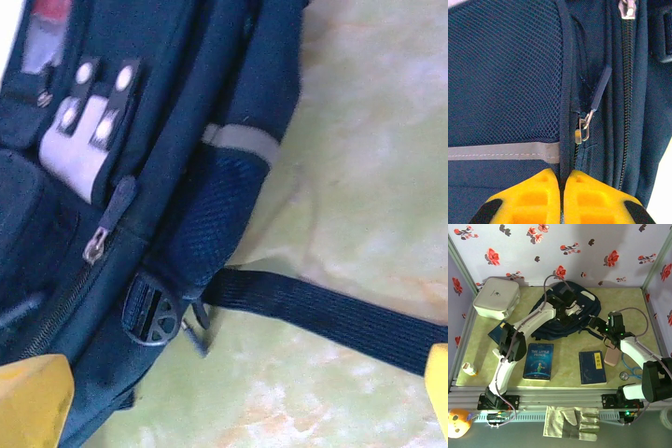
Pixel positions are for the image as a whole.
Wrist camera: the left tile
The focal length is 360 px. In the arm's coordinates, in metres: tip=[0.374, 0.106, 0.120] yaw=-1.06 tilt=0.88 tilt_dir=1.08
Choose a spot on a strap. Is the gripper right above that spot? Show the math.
Strap: pixel (341, 317)
Where the gripper would land: (365, 343)
Offset right in the image ≈ -0.011 m
Offset up in the image ≈ 0.013 m
Image right, in the arm's axes = (cos(yaw), sin(yaw)) = (cos(-1.06), sin(-1.06)) = (0.489, -0.872)
Image up, in the arm's axes = (-sin(yaw), cos(yaw)) = (0.872, 0.489)
Move = offset right × image right + offset up × image up = -0.011 × (0.489, -0.872) + 0.013 × (0.872, 0.489) = (0.006, 0.016) m
New position = tip + move = (0.374, 0.106) + (0.006, 0.016) = (0.380, 0.122) m
Distance to move = √(0.006² + 0.016²) = 0.017 m
Lined up (within 0.02 m)? 0.017 < 0.02, so yes
